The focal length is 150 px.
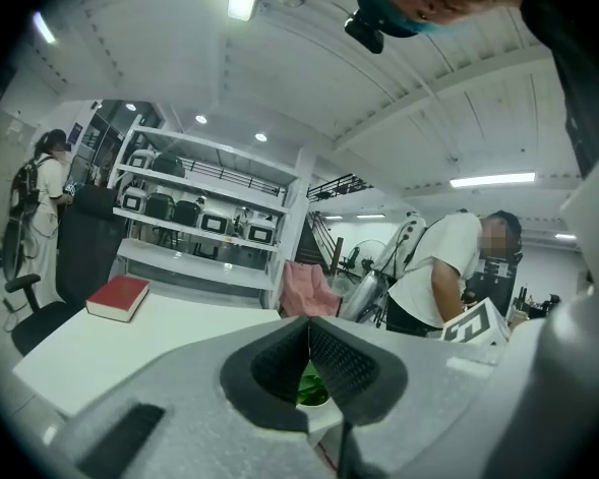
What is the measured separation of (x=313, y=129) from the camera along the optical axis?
2.173 metres

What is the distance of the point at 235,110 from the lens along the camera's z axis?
177.5cm

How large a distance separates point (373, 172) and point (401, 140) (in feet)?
3.156

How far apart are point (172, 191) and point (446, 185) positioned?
4.631 meters

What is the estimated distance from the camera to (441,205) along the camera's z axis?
116.45 inches

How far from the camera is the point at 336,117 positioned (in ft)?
5.881

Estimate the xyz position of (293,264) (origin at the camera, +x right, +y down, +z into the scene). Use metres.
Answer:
(-0.085, 0.348, 2.080)

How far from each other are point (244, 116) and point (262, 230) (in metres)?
1.783

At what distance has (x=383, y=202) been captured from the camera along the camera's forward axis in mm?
4230

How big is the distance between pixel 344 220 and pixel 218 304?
5910 mm

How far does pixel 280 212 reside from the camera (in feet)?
5.411

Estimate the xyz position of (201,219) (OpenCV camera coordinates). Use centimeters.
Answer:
(-90.8, -19.0, 130.3)

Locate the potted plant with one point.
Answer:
(310,388)

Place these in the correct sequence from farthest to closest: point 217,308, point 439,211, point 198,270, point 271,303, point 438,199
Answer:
point 439,211 → point 438,199 → point 271,303 → point 198,270 → point 217,308

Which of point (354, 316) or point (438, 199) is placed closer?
point (354, 316)

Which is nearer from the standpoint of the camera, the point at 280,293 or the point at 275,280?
the point at 275,280

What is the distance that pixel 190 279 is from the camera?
183.9 cm

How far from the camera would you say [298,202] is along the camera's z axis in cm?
169.8
